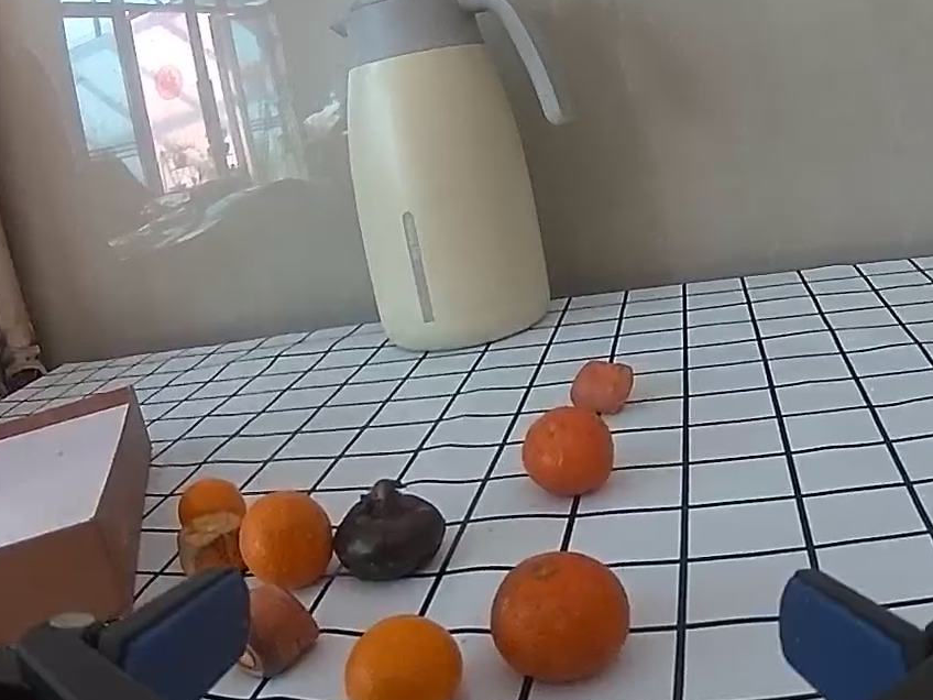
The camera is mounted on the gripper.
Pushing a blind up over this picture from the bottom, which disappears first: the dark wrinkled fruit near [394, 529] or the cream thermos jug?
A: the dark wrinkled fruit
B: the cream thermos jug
A
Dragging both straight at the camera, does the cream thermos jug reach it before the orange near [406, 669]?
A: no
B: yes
A
